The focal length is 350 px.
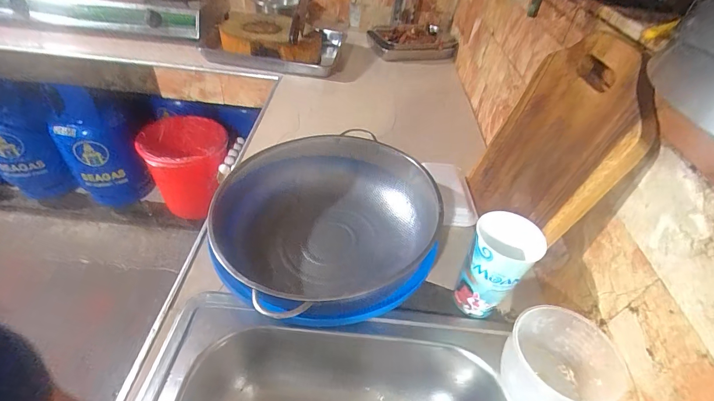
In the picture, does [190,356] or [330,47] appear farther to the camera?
[330,47]

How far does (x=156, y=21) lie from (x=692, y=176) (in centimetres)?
137.1

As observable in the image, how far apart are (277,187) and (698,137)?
1.803ft

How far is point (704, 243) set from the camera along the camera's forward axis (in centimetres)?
32.4

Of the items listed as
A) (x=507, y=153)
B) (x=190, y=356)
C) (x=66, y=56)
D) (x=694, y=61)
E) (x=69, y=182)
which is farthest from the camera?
(x=69, y=182)

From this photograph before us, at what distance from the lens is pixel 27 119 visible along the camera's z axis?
1248 mm

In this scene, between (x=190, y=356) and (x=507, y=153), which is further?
(x=507, y=153)

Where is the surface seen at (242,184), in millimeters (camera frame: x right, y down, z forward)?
(-194, -26, 588)

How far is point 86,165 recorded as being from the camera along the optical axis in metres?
1.382

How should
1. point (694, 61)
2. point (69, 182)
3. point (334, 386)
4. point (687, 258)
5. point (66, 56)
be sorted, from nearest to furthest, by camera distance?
1. point (694, 61)
2. point (687, 258)
3. point (334, 386)
4. point (66, 56)
5. point (69, 182)

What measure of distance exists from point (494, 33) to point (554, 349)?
0.775 metres

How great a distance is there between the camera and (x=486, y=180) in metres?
0.662

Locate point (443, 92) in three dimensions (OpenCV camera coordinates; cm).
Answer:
(26.1, -32.8, 105.9)

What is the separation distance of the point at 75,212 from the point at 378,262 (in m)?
1.648

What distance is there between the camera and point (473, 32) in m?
1.129

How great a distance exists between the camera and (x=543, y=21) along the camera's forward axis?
676 mm

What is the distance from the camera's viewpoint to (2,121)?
49.17 inches

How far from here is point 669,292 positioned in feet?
1.181

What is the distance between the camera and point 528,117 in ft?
1.887

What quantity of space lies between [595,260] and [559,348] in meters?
0.132

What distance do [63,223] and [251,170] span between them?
1.477 m

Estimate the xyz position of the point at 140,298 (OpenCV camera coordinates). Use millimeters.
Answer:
(-899, 406, 1447)
